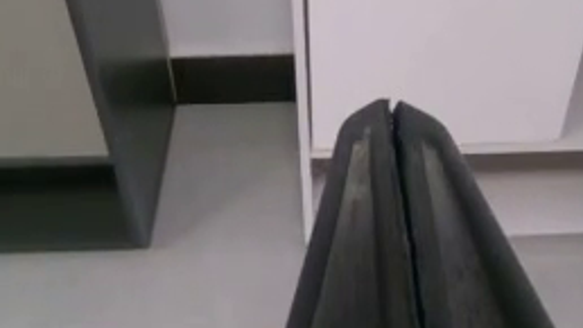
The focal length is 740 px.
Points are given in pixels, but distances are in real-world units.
The straight-line distance between the spot at pixel (459, 39) and the spot at pixel (412, 64) is 5 centimeters.
The spot at pixel (459, 39) is at a depth of 62 centimeters.
Seen from the camera, the spot at pixel (190, 89) lies at a depth of 97 centimeters.
The distance between the lens and the spot at pixel (265, 41) is 93 centimeters.
The spot at pixel (48, 322) lies at a distance from the spot at pixel (265, 41) of about 41 centimeters.
